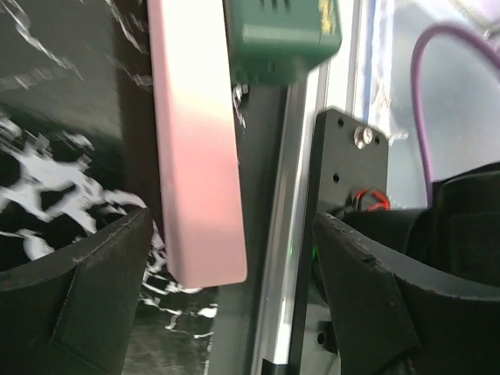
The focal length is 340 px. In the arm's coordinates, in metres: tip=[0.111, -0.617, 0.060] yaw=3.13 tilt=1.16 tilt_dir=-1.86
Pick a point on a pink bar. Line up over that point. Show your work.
Pink bar: at (202, 204)
Going straight down, the gripper lands at: (232, 221)
Gap right in the picture ≈ -0.017 m
Gap up in the picture ≈ 0.006 m
Picture right, in the arm's axes = (cos(yaw), sin(yaw)) = (cos(3.13), sin(3.13)) = (-1.000, 0.012)
Picture up, in the arm's axes = (-sin(yaw), cos(yaw)) = (-0.012, -1.000)
Move = gap right * picture right + gap up * picture up = -0.017 * (-1.000, 0.012) + 0.006 * (-0.012, -1.000) = (0.017, -0.006) m
Goal = tip + move = (0.111, -0.617) + (0.017, -0.006) = (0.128, -0.623) m
Distance to move = sqrt(0.017^2 + (-0.006)^2) = 0.018 m
Lined up before moving (within 0.02 m)? 0.018 < 0.02, so yes
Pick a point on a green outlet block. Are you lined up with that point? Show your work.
Green outlet block: at (283, 27)
Going straight down, the gripper lands at: (232, 221)
Gap right in the picture ≈ 0.010 m
Gap up in the picture ≈ 0.085 m
Picture right, in the arm's axes = (cos(yaw), sin(yaw)) = (cos(3.13), sin(3.13)) = (-1.000, 0.012)
Picture up, in the arm's axes = (-sin(yaw), cos(yaw)) = (-0.012, -1.000)
Move = gap right * picture right + gap up * picture up = 0.010 * (-1.000, 0.012) + 0.085 * (-0.012, -1.000) = (-0.011, -0.085) m
Goal = tip + move = (0.111, -0.617) + (-0.011, -0.085) = (0.100, -0.702) m
Distance to move = sqrt((-0.011)^2 + (-0.085)^2) = 0.086 m
Lined up (within 0.02 m)? 0.086 >= 0.02, so no
